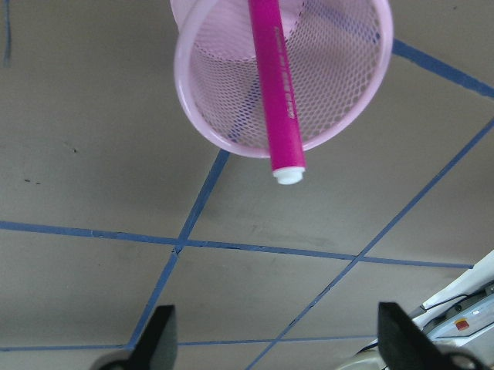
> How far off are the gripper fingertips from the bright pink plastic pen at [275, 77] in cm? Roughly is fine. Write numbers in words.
Ten centimetres.
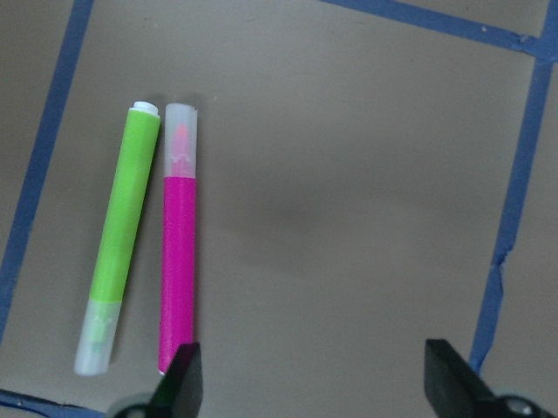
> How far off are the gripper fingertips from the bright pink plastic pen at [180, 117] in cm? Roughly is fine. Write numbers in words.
Thirteen centimetres.
